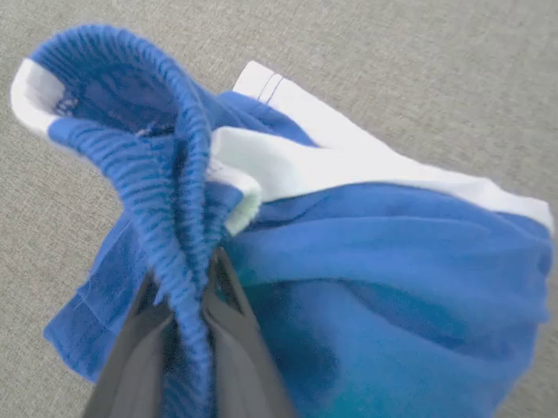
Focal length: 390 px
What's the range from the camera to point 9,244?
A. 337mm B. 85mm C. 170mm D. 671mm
C
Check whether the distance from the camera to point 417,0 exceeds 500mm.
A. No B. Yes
A
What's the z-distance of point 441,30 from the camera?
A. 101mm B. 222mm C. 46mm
B
